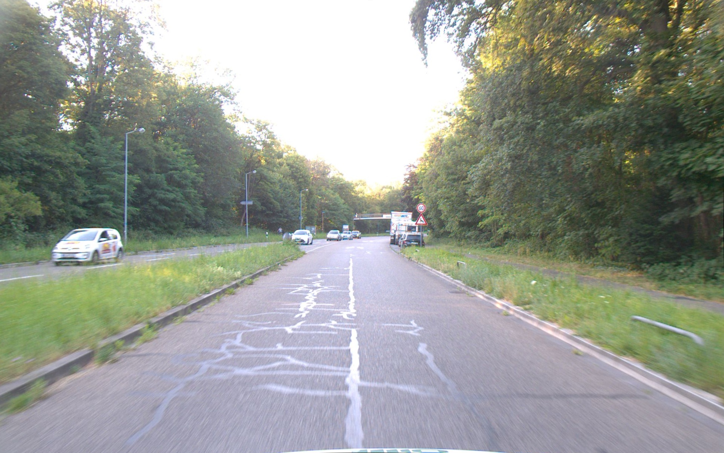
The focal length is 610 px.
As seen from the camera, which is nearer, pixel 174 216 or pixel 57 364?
pixel 57 364

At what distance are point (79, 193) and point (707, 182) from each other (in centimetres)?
3674

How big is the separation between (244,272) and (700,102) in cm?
1326

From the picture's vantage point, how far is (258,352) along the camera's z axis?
7.72 metres

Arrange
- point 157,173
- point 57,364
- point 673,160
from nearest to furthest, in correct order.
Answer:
point 57,364 → point 673,160 → point 157,173

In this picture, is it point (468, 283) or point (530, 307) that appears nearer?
point (530, 307)

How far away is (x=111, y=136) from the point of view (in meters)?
51.1

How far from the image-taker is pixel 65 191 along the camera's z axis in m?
38.5

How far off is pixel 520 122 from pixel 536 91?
2057 mm

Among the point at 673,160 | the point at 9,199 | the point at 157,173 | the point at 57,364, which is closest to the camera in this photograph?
the point at 57,364

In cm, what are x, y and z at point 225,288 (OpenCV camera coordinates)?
(-341, 151, 1461)

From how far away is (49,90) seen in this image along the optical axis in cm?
3671

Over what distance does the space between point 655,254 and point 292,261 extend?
1593 cm

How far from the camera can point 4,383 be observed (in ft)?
18.1

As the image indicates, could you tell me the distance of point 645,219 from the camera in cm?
1924

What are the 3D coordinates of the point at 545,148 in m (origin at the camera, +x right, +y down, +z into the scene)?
(5.31, -2.11, 18.23)

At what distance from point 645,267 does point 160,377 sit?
16775 millimetres

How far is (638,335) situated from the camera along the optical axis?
7091 millimetres

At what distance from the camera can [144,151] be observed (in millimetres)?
51262

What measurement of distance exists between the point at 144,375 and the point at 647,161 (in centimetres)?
1476

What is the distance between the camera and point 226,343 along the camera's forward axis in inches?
327

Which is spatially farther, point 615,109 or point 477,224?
point 477,224

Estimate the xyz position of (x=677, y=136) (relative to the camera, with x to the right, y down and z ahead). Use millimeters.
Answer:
(8249, -2182, 16254)
